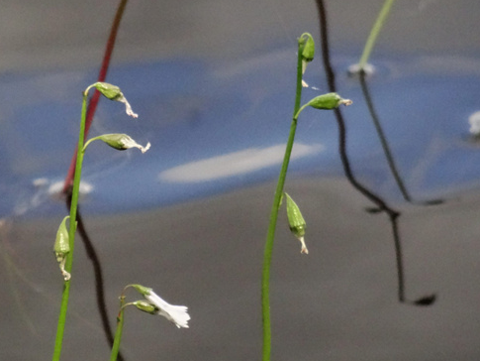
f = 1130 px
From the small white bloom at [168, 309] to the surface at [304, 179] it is 4.5 inches.
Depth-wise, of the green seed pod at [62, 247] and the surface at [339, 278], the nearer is the green seed pod at [62, 247].
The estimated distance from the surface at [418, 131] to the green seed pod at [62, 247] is 6.9 inches.
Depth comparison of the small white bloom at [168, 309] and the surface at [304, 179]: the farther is the surface at [304, 179].
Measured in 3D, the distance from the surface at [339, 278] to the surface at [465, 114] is 3.7 inches.
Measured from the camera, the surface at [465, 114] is 15.8 inches away.
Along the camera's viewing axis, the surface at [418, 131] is 15.6 inches out.
